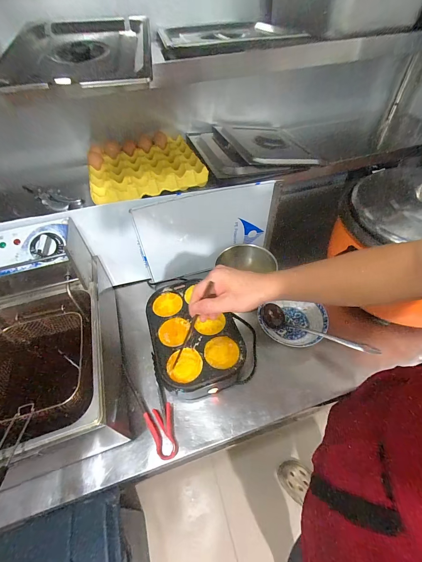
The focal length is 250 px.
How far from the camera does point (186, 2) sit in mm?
699

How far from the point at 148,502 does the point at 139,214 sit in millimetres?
1206

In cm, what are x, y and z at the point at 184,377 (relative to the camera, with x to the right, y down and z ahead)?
(-5.8, 21.1, 54.8)

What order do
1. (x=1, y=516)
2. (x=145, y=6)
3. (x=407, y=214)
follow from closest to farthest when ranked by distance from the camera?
1. (x=1, y=516)
2. (x=407, y=214)
3. (x=145, y=6)

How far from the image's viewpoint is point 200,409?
571 millimetres

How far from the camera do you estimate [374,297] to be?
382mm

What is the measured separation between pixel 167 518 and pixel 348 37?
5.501 ft

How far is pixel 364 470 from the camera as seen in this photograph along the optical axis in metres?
0.368

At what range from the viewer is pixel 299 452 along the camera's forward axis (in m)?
1.181

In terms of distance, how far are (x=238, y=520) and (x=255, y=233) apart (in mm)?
1172

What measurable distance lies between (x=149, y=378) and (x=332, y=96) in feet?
3.666

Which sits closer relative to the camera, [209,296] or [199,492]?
[209,296]

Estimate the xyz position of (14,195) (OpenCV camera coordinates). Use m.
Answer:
(-0.629, -0.273, 0.803)

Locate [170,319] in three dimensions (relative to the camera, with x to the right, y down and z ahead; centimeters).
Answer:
(-10.5, 10.0, 64.5)

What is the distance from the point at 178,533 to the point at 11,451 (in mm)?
1006

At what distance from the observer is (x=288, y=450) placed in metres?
1.193

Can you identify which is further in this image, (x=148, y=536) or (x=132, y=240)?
(x=148, y=536)

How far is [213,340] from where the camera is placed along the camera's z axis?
0.607 m

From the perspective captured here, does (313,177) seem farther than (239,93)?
No

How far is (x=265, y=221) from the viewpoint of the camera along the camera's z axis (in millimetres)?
761

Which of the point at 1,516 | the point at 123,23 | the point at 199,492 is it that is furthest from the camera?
the point at 199,492

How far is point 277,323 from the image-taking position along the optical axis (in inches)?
26.60

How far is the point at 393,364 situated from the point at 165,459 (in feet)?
1.969
